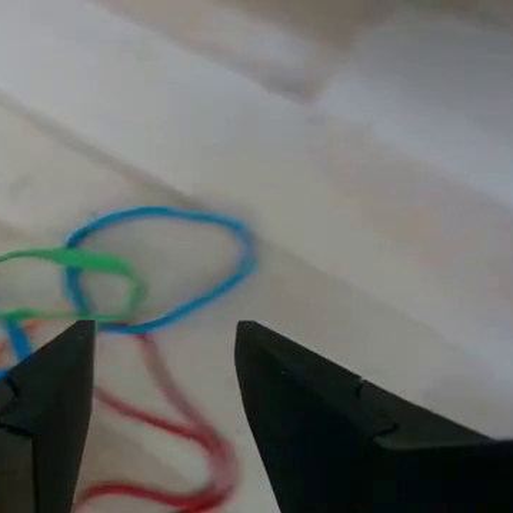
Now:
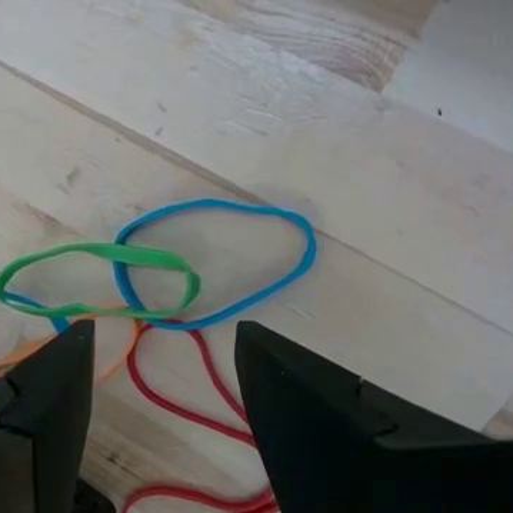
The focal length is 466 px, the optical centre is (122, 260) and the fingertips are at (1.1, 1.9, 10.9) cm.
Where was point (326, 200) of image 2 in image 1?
[262, 207]
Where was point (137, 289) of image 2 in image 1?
[86, 293]
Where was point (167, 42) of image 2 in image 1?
[120, 56]
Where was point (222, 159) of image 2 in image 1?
[168, 168]
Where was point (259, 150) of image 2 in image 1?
[203, 160]
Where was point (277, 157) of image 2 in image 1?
[220, 167]
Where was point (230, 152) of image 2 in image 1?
[175, 161]
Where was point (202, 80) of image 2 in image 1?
[151, 94]
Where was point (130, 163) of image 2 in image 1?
[80, 171]
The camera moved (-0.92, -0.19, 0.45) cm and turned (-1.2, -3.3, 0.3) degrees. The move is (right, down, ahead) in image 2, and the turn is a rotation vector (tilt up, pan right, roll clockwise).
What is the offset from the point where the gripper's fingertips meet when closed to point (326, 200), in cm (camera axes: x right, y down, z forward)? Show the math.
Same point in image 1: (262, 207)
Lens distortion: small
With the camera's turn undone = (262, 207) rotated by (1.2, 3.3, -0.3) degrees = (292, 195)
Parallax in x = 292 - 326 = -34 px
Pixels from centre = 292 - 122 = 170 px
Depth = (focal length * move right - pixels from centre * move ahead) / parallax = (466 * (-0.92) - 170 * 0.45) / (-34) = (-428.72 - 76.5) / (-34) = -505.22 / (-34) = 14.9 cm
Right of the camera = (x - centre x) * depth / focal length = (326 - 122) * 14.9 / 466 = 6.5 cm
Down from the camera = (y - centre y) * depth / focal length = (200 - 260) * 14.9 / 466 = -1.9 cm
From the fingertips = (right, down, depth) - fingertips = (6.5, -1.9, 14.9) - (1.1, 1.9, 10.9) = (5.4, -3.8, 4.0) cm
Between the fingers? no
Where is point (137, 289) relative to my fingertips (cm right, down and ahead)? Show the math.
Same point in image 1: (86, 293)
Lens distortion: small
With the camera's turn undone = (86, 293) rotated by (1.2, 3.3, -0.3) degrees = (113, 283)
Parallax in x = 113 - 137 = -24 px
Pixels from centre = 113 - 122 = -9 px
Depth = (focal length * move right - pixels from centre * move ahead) / parallax = (466 * (-0.92) - (-9) * 0.45) / (-24) = (-428.72 - (-4.05)) / (-24) = -424.67 / (-24) = 17.7 cm
Right of the camera = (x - centre x) * depth / focal length = (137 - 122) * 17.7 / 466 = 0.6 cm
Down from the camera = (y - centre y) * depth / focal length = (289 - 260) * 17.7 / 466 = 1.1 cm
From the fingertips = (right, down, depth) - fingertips = (0.6, 1.1, 17.7) - (1.1, 1.9, 10.9) = (-0.5, -0.8, 6.8) cm
Between the fingers? no
